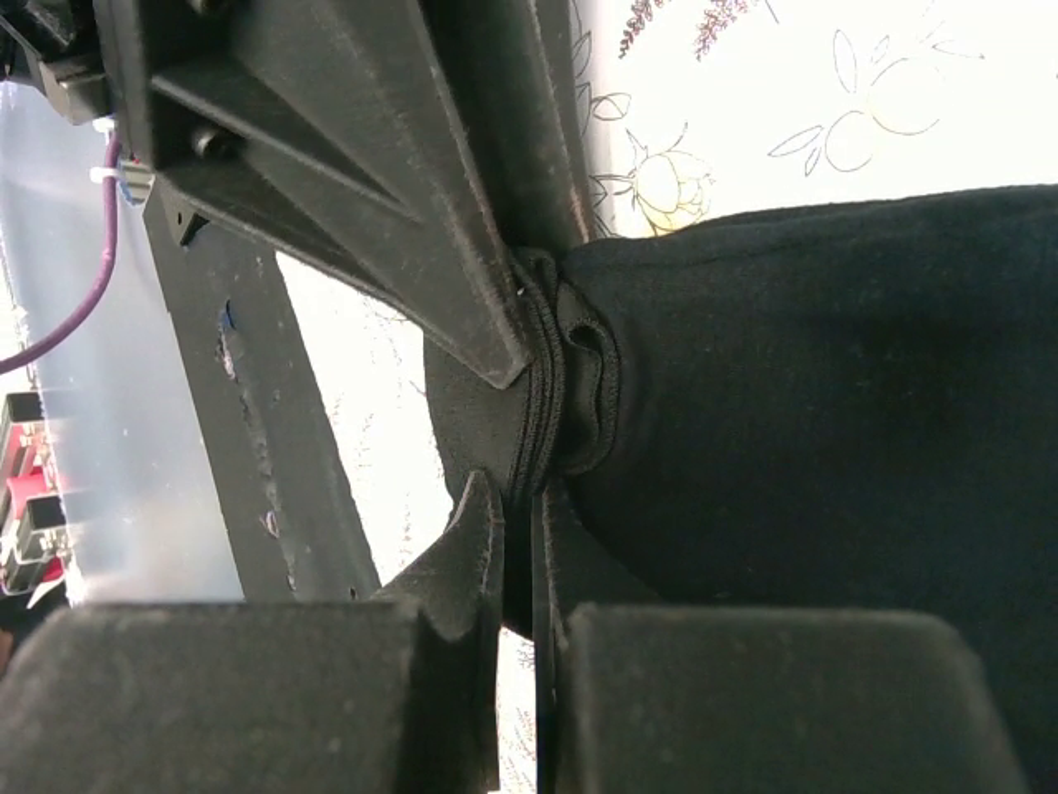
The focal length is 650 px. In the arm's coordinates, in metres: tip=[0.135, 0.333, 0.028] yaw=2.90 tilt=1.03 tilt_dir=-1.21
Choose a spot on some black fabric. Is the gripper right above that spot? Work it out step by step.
Black fabric: at (838, 397)
Where the gripper would land: (565, 478)
Error right in the image ≈ 0.065 m
Error up in the image ≈ 0.024 m
Image right, in the arm's axes = (cos(yaw), sin(yaw)) = (cos(2.90), sin(2.90)) = (-0.971, 0.239)
Image up, in the arm's axes = (-sin(yaw), cos(yaw)) = (-0.239, -0.971)
Move = error right × image right + error up × image up = 0.065 × (-0.971, 0.239) + 0.024 × (-0.239, -0.971) = (-0.069, -0.008) m
New position = tip + move = (0.135, 0.333) + (-0.069, -0.008) = (0.066, 0.325) m
Length of the move = √((-0.069)² + (-0.008)²) = 0.069 m
Lined up (within 0.02 m)? 0.069 ≥ 0.02, so no
